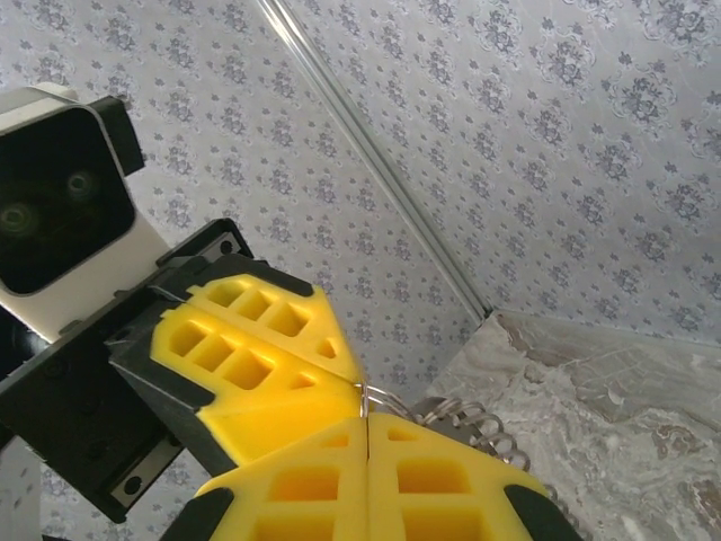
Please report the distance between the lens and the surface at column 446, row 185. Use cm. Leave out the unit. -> 79.3
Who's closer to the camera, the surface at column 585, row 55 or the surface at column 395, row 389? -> surface at column 585, row 55
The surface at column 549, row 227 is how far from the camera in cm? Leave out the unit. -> 67.6
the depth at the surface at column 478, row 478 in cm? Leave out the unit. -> 6.6
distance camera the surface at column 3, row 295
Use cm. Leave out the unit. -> 12.0
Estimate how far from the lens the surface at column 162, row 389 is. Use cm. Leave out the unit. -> 11.0
